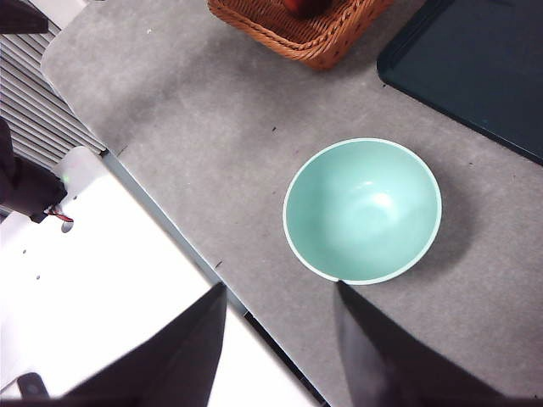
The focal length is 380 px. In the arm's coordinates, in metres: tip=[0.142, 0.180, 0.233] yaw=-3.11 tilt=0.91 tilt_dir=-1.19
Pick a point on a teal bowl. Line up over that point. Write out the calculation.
Teal bowl: at (362, 205)
Where the gripper would land: (386, 354)
Error right in the image ≈ -0.005 m
Error up in the image ≈ 0.125 m
Image right, in the arm's axes = (cos(yaw), sin(yaw)) = (cos(-3.11), sin(-3.11)) = (-1.000, -0.032)
Image up, in the arm's axes = (-sin(yaw), cos(yaw)) = (0.032, -1.000)
Move = error right · image right + error up · image up = -0.005 · (-1.000, -0.032) + 0.125 · (0.032, -1.000) = (0.009, -0.125) m
Goal = tip + move = (0.142, 0.180) + (0.009, -0.125) = (0.151, 0.055) m
Distance to move = √(0.009² + (-0.125)²) = 0.125 m
Lined up before the move (within 0.02 m)? 0.125 ≥ 0.02, so no
